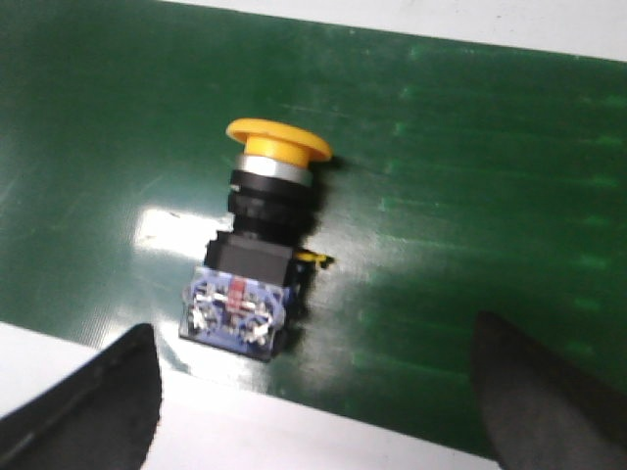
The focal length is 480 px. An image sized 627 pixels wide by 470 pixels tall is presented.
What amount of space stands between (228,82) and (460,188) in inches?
4.13

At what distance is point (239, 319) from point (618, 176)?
0.144 m

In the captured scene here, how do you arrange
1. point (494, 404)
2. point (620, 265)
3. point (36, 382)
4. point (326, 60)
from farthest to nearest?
point (36, 382)
point (326, 60)
point (620, 265)
point (494, 404)

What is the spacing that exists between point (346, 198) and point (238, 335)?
0.068 metres

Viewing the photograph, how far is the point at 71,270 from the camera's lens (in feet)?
0.669

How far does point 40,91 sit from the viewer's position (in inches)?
8.61

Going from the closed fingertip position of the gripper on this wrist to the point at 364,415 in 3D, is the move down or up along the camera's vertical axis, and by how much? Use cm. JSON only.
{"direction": "down", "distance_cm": 3.8}

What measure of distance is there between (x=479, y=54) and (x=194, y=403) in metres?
0.216

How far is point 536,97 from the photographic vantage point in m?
0.183

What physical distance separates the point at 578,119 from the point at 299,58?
11.0 cm

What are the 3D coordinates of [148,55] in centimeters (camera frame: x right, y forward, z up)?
(-7.1, 21.3, 7.4)

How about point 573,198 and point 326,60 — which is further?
point 326,60

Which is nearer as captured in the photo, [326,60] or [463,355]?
[463,355]

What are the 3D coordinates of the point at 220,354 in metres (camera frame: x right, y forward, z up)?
(-0.035, 0.189, -0.051)

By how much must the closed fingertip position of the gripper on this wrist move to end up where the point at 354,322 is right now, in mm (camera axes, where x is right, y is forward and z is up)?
(14, 66, -6)

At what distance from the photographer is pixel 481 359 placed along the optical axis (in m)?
0.111

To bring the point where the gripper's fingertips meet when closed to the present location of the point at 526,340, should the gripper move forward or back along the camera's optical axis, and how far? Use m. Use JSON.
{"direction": "back", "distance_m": 0.019}

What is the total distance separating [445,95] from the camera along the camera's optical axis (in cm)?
18.9

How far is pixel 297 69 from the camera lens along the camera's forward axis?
0.658 ft

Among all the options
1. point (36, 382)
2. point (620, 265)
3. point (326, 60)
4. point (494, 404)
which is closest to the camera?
point (494, 404)

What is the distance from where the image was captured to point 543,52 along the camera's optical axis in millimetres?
186

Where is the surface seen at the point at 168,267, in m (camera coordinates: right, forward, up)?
(-0.058, 0.198, -0.018)

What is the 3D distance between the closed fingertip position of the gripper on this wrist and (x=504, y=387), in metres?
0.040

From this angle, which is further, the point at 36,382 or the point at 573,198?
the point at 36,382

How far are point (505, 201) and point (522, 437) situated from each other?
10.5 cm

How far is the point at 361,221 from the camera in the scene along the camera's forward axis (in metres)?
0.188

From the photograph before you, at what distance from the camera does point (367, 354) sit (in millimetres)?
180
